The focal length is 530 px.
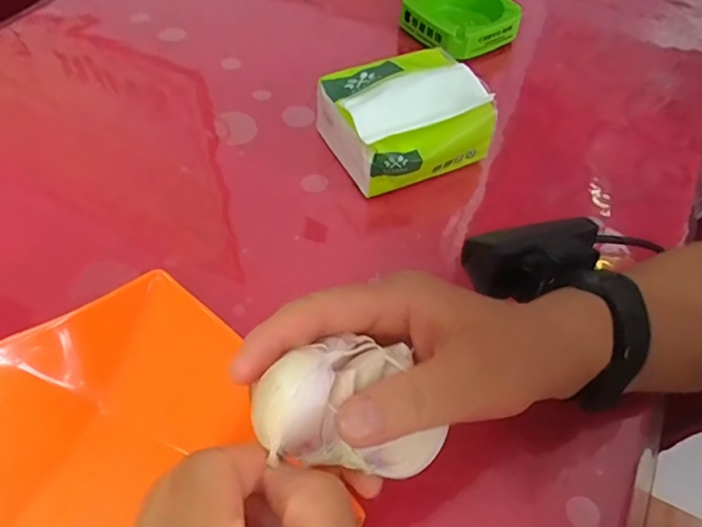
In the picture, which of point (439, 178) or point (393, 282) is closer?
point (393, 282)

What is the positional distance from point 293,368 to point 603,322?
0.470 feet

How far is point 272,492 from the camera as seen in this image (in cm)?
15.9

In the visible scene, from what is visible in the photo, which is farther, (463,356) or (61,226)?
(61,226)

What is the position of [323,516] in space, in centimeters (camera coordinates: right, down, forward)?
(-0.8, 7.3, 15.1)

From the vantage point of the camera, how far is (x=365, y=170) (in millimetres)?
356

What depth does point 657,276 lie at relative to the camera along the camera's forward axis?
27.0 cm

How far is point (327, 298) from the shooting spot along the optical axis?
184 millimetres

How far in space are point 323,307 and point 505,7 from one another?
43.7 cm

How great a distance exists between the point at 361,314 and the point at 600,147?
33.1cm

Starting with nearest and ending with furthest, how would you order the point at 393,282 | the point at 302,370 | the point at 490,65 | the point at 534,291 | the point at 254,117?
the point at 302,370, the point at 393,282, the point at 534,291, the point at 254,117, the point at 490,65

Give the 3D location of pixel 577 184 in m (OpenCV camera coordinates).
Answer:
(0.173, -0.060, 0.402)

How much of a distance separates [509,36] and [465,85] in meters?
0.170

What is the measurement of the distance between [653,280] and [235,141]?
29.8 cm

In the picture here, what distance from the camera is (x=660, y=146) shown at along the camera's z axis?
428 mm

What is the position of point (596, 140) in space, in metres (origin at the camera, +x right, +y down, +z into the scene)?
(0.200, -0.101, 0.429)

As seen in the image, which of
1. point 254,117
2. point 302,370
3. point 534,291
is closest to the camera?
point 302,370

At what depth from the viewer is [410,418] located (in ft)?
0.562

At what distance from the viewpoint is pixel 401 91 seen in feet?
1.204

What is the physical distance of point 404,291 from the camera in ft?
0.622

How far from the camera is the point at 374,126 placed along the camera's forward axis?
35.1cm

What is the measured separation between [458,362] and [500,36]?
1.356 ft

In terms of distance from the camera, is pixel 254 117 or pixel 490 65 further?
pixel 490 65
